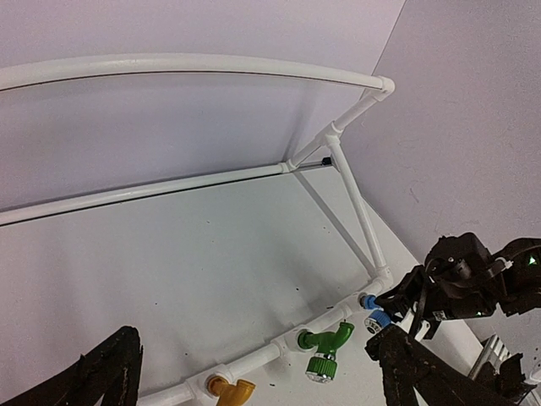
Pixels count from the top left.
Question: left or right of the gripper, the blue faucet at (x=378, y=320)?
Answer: The blue faucet at (x=378, y=320)? right.

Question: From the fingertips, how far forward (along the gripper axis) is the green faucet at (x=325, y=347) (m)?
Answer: 0.157 m or so.

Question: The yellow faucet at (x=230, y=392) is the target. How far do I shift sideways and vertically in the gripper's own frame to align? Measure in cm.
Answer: Move 3.6 cm left and 21.2 cm down.

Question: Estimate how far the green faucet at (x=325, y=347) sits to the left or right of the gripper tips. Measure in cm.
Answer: Around 8.0 cm right.

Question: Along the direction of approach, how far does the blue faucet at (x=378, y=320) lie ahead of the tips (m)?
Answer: Around 0.218 m forward.

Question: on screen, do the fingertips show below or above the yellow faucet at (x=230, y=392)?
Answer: In the shot, the fingertips are above the yellow faucet at (x=230, y=392).

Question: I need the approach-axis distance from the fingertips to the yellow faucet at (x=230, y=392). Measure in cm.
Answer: 8.2 cm along the approach axis.

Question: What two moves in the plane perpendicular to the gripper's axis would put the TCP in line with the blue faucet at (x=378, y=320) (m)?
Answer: It's 0.180 m right and 0.259 m down in the gripper's frame.

